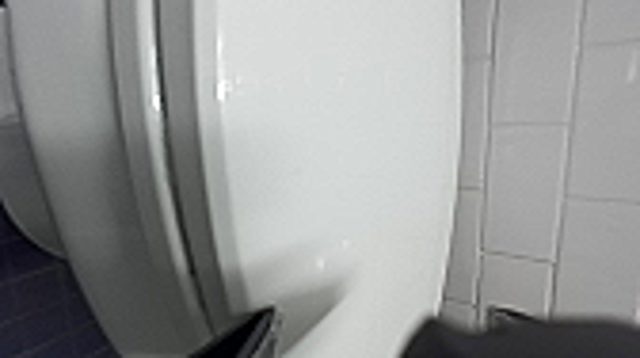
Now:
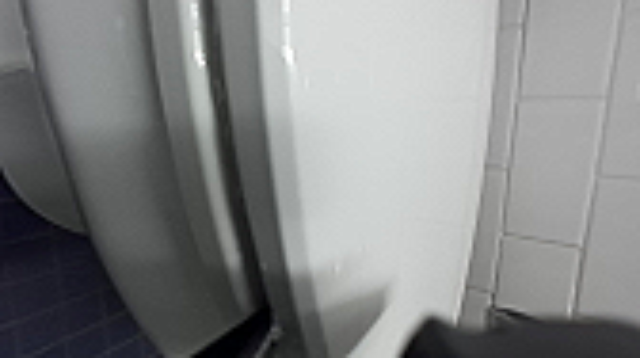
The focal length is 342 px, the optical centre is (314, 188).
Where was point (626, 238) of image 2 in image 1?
[593, 254]
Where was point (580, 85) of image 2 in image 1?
[545, 113]
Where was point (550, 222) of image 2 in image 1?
[524, 240]
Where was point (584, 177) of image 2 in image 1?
[553, 198]
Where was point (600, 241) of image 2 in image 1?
[569, 258]
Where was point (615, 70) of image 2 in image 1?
[575, 100]
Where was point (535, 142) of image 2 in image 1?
[507, 166]
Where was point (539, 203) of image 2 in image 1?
[513, 223]
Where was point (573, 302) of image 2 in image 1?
[548, 314]
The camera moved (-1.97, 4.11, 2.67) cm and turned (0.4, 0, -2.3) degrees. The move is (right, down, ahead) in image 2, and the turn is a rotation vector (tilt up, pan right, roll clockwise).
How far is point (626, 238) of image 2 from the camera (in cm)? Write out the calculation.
Same point in image 1: (593, 254)
Lens distortion: small
With the camera's turn undone = (593, 254) rotated by (-0.4, 0, 2.3) degrees = (590, 268)
Parallax in x = 590 - 626 = -36 px
Pixels from centre = 590 - 314 = 276 px
Depth = (focal length * move right - pixels from centre * move ahead) / parallax = (342 * (-1.97) - 276 * 2.67) / (-36) = (-673.74 - 736.92) / (-36) = -1410.66 / (-36) = 39.2 cm
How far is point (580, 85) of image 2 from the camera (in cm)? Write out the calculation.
Same point in image 1: (545, 113)
Lens distortion: small
With the camera's turn undone = (545, 113) rotated by (-0.4, 0, 2.3) degrees = (547, 125)
Parallax in y = 125 - 85 = 40 px
Pixels from centre = 125 - 188 = -63 px
Depth = (focal length * move down - pixels from centre * move ahead) / parallax = (342 * 4.11 - (-63) * 2.67) / 40 = (1405.62 - (-168.21)) / 40 = 1573.83 / 40 = 39.3 cm
